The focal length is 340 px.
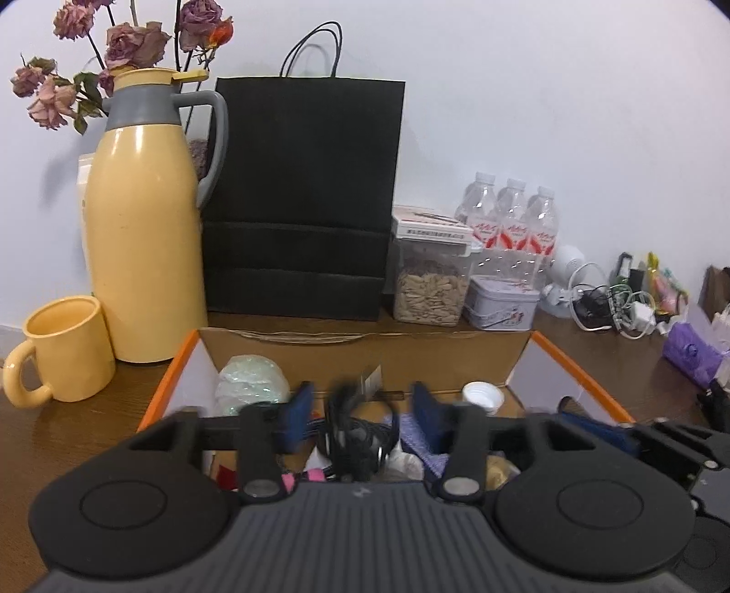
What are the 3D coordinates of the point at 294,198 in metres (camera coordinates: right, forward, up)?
(-0.088, 0.415, 0.135)

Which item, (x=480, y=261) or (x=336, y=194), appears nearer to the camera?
(x=336, y=194)

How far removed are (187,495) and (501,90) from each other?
638mm

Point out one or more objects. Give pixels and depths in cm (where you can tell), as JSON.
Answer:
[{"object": "small white ribbed cap", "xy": [482, 396]}, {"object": "coiled black cable", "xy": [354, 436]}, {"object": "open cardboard box", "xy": [365, 349], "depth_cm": 29.6}]

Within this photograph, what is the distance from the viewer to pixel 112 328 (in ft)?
0.943

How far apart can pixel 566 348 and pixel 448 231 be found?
0.260 metres

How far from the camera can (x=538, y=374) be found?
300mm

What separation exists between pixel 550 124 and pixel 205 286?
0.641 meters

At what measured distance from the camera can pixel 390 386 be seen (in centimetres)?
31.6

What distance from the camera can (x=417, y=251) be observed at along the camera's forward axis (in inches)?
16.81

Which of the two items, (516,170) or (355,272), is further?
(516,170)

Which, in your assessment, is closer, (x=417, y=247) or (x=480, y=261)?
(x=417, y=247)

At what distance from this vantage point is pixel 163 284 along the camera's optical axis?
0.303m

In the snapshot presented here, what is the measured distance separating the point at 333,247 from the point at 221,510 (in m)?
0.403

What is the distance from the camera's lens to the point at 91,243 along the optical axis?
0.867 ft

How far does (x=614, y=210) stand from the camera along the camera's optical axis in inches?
22.15

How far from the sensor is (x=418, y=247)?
420 millimetres

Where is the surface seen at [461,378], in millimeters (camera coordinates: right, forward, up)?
(99, 328, -75)
